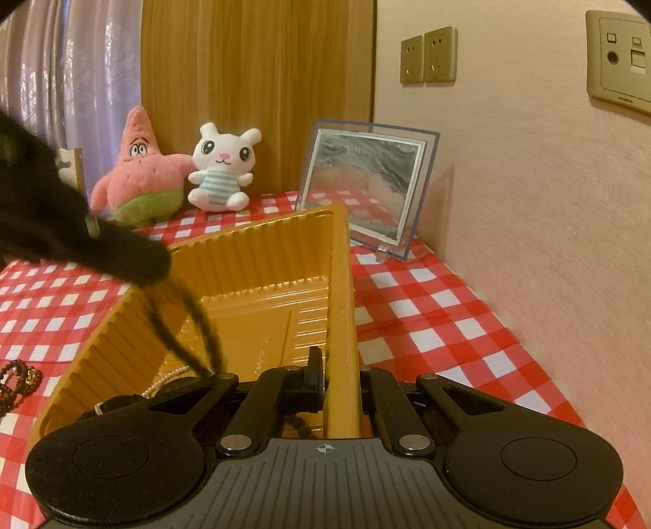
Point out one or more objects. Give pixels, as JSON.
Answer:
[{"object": "dark bead necklace", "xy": [191, 326]}]

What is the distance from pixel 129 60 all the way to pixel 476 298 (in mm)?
1649

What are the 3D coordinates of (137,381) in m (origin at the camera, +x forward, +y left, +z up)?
(0.189, 0.142, -0.075)

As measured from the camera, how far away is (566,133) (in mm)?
174

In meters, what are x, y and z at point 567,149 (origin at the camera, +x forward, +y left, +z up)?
(0.179, -0.206, 0.112)

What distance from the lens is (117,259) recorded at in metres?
0.086

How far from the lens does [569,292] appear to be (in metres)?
0.201

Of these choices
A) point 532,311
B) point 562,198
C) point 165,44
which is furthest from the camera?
point 165,44

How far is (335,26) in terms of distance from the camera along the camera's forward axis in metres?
0.464

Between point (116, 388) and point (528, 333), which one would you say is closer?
point (116, 388)

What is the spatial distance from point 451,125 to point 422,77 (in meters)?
0.109

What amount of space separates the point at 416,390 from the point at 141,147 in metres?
0.614

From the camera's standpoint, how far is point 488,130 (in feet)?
0.907

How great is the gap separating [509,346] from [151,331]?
0.330m

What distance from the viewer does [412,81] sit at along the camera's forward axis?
40.0cm

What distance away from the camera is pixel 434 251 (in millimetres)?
433

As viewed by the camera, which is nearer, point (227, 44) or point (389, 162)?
point (389, 162)

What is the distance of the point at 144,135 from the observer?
1.529 feet
